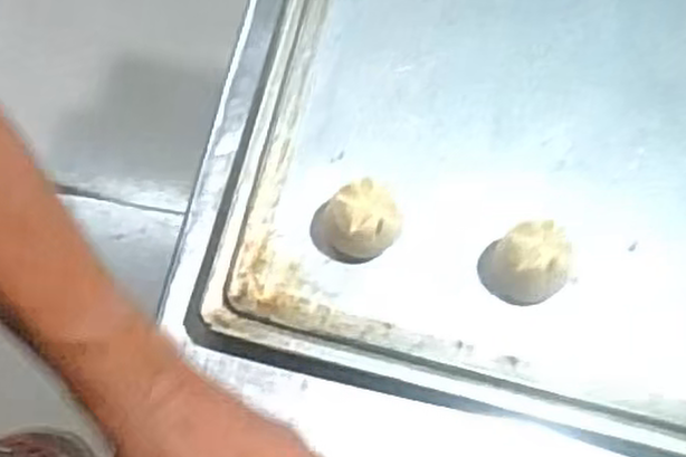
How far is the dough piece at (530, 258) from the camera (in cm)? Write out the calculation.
Edge pixels: (477, 264), (572, 264)
True size ~ 4.8 cm
Size in pixels = 572 - 477 = 95 px
Focal length ~ 860 px
Depth = focal length * true size / size in pixels = 860 * 4.8 / 95 = 43.5 cm
